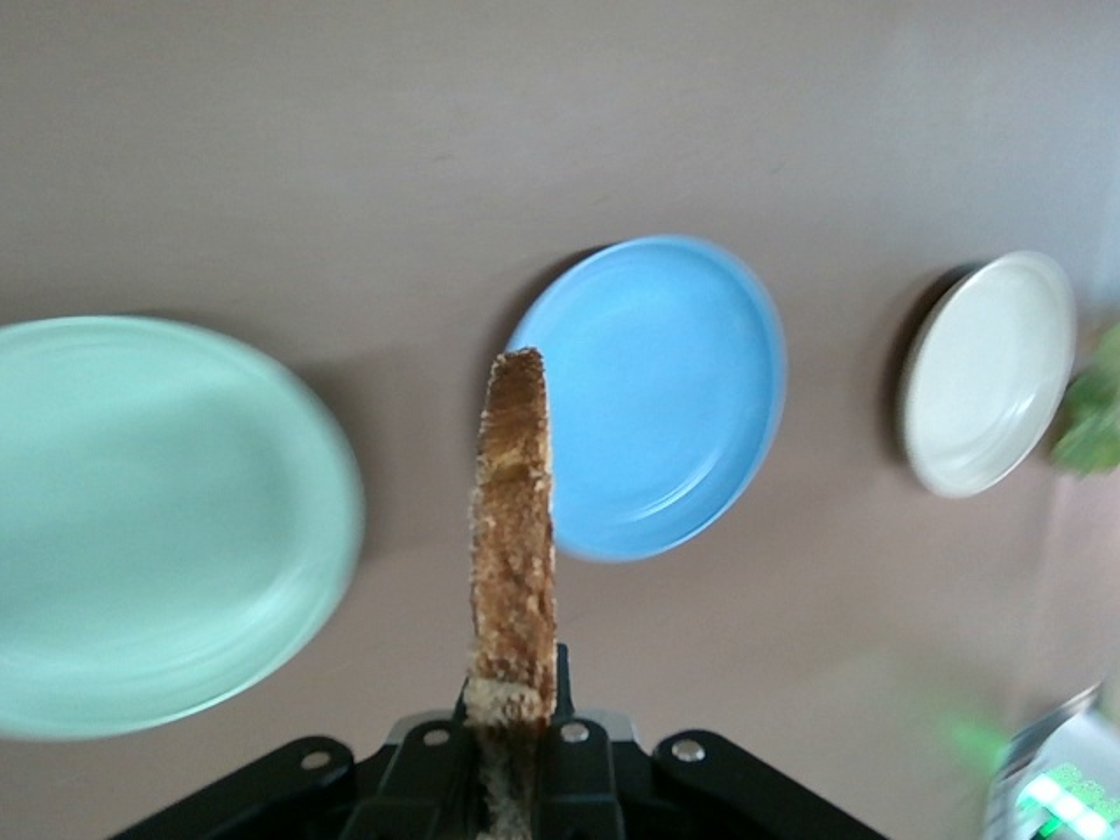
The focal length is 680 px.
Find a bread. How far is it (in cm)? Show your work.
Location: (511, 681)
Endpoints: (471, 595), (552, 595)
Span in pixels = 552 − 471 = 81 px
Actual span ≈ 1.4 cm
Distance = focal length × actual span / span in pixels = 680 × 1.4 / 81 = 11.8 cm
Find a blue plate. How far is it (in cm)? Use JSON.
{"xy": [658, 333], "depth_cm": 42.0}
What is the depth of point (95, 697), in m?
0.325
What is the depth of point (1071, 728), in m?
0.818
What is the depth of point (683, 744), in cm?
11.0
